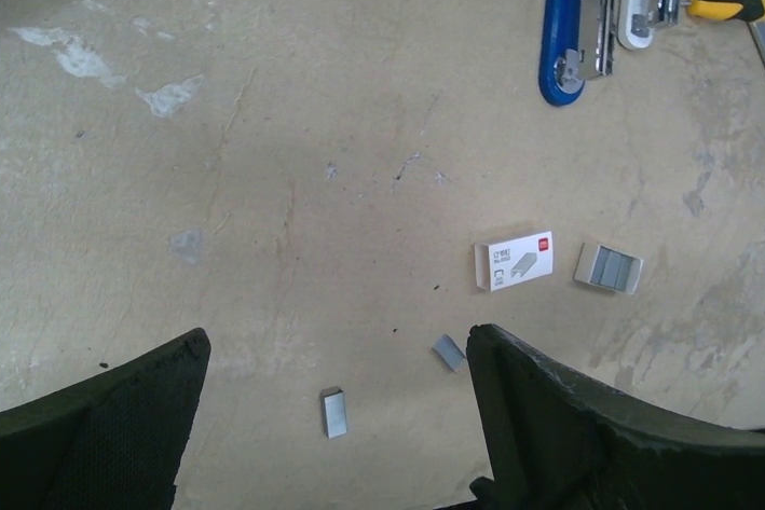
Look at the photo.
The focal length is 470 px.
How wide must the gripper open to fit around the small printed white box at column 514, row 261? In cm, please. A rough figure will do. 3
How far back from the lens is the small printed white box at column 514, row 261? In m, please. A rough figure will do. 0.30
